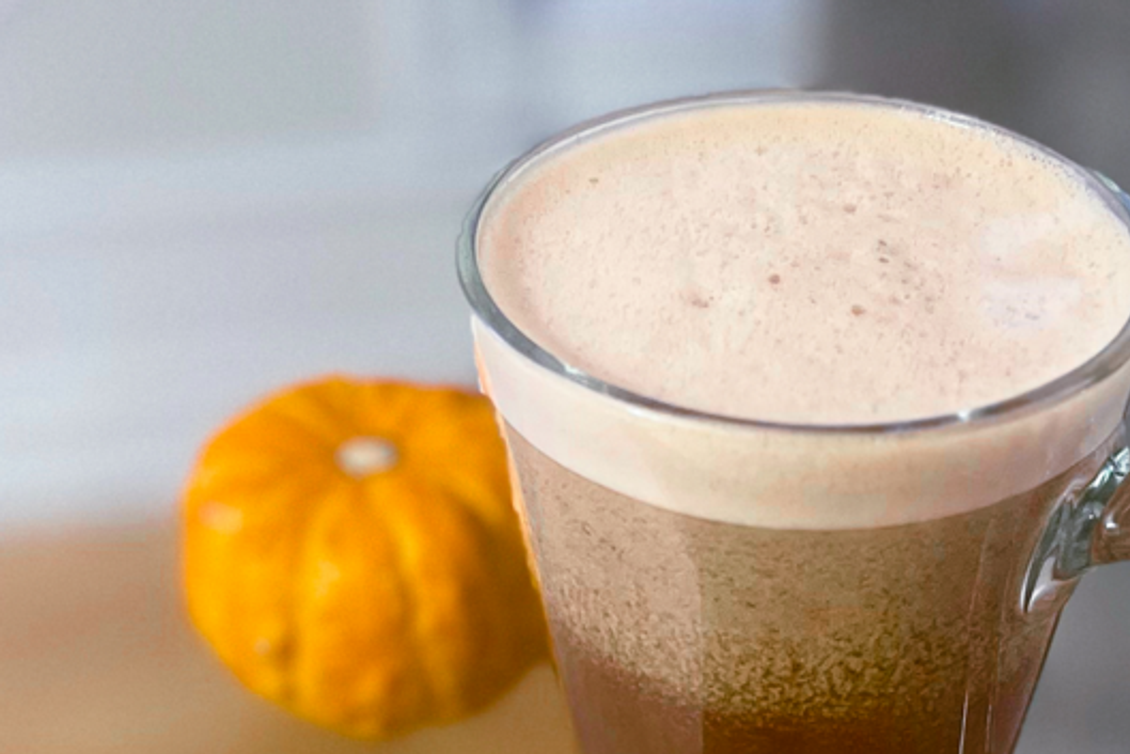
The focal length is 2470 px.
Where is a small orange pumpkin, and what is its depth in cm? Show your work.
Pixel: (362, 556)
Edge pixels: (238, 419), (494, 697)
Apparent size = √((494 − 238)² + (697 − 419)²) = 378 px
Real size ≈ 6.5 cm
Depth = focal length × real size ÷ apparent size = 2470 × 6.5 ÷ 378 = 42.5 cm
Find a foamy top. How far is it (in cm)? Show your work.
Pixel: (808, 306)
Edge pixels: (494, 300), (1128, 312)
Apparent size = √((1128 − 494)² + (312 − 300)²) = 634 px
Real size ≈ 8.6 cm
Depth = focal length × real size ÷ apparent size = 2470 × 8.6 ÷ 634 = 33.5 cm
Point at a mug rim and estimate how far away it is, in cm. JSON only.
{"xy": [891, 428], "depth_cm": 30.6}
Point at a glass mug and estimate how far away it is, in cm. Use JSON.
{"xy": [861, 656], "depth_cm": 33.8}
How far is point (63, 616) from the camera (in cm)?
47.3
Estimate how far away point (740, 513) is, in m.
0.318
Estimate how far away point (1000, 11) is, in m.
0.559
